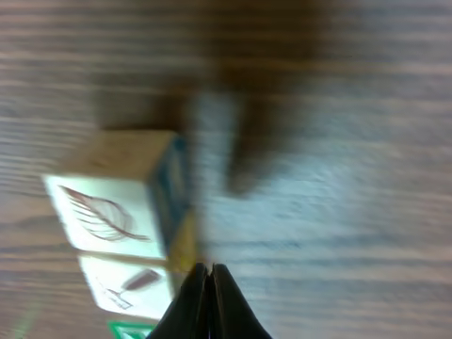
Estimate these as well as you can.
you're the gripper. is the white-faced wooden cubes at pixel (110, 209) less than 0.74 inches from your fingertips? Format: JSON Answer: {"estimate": false}
